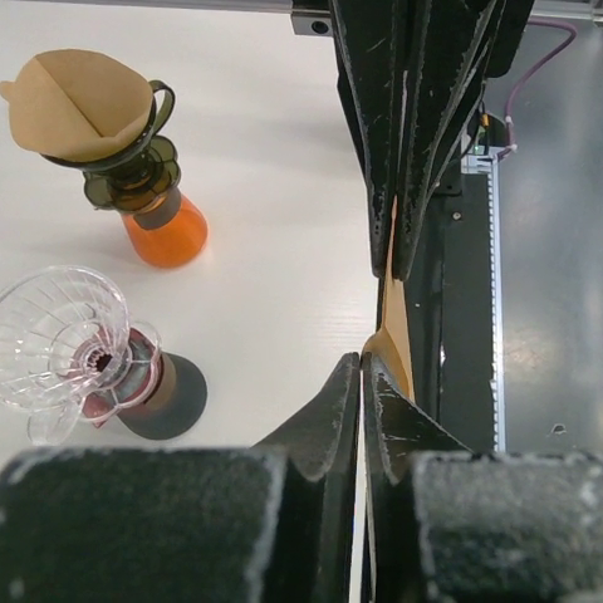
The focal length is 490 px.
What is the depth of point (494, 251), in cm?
59.4
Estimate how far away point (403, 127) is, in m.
0.130
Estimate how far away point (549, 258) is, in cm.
59.3
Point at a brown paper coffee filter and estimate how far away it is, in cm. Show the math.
Location: (81, 106)
Endpoints: (60, 157), (86, 51)
Apparent span = √((86 − 60)² + (157 − 51)²) = 109 px
Real span ≈ 9.2 cm
Depth = focal length × real span ÷ apparent span = 490 × 9.2 ÷ 109 = 41.4 cm
